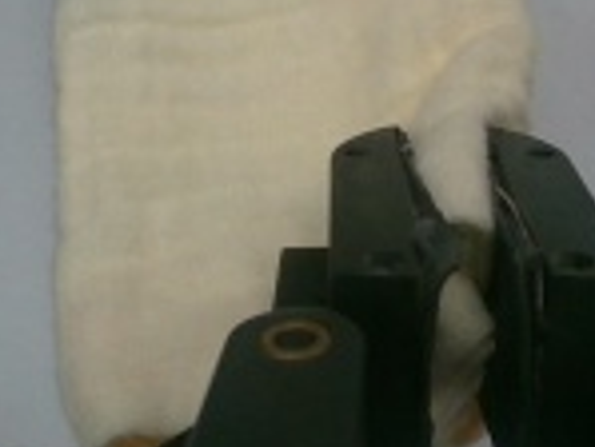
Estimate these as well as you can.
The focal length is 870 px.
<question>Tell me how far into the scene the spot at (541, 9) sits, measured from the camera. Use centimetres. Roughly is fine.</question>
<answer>20 cm</answer>
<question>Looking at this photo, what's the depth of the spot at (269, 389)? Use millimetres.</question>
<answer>66 mm</answer>
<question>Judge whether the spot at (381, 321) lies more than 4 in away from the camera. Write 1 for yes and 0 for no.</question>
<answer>0</answer>
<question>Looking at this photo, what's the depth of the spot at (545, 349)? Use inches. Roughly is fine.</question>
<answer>3 in</answer>
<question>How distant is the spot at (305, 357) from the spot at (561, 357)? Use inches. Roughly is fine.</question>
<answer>1 in</answer>
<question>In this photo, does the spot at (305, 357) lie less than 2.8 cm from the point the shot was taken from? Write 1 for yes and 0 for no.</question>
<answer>0</answer>
